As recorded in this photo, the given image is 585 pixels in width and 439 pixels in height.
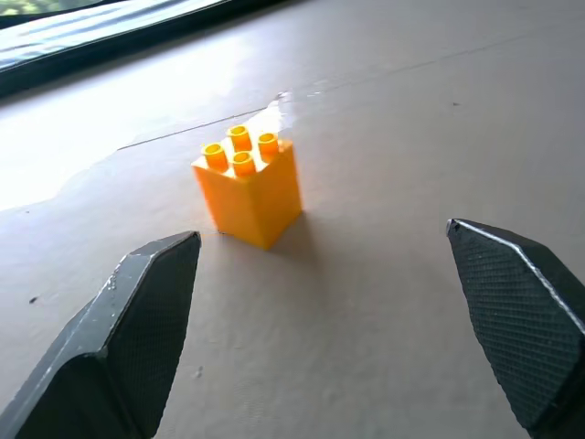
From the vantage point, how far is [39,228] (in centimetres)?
19.6

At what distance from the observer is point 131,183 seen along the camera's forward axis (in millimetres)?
219

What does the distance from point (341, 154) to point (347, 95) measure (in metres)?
0.083

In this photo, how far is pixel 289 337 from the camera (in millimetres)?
125

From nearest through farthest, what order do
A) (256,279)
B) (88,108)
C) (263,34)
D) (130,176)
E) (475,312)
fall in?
(475,312), (256,279), (130,176), (88,108), (263,34)

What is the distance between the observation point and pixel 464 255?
9.3 centimetres

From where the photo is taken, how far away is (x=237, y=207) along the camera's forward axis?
0.505ft

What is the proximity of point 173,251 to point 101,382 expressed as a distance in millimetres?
32

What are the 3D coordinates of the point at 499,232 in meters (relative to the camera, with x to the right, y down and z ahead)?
(0.048, 0.003, 0.082)

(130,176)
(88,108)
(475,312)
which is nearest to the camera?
(475,312)

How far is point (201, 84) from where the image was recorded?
1.107 feet

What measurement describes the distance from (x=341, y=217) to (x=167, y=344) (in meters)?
0.107

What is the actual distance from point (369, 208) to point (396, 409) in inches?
3.51

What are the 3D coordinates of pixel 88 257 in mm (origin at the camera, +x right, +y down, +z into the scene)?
(-98, 18, 171)

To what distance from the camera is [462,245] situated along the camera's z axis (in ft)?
0.308

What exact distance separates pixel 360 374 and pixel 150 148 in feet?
0.686

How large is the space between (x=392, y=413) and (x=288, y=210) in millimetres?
93

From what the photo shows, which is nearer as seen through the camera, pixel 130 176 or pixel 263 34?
pixel 130 176

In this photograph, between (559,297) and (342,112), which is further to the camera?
(342,112)

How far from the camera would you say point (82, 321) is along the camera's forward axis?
0.062 metres

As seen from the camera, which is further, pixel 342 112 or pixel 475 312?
pixel 342 112

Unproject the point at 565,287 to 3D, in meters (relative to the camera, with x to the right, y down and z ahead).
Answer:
(0.048, 0.012, 0.062)

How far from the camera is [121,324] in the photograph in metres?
0.060
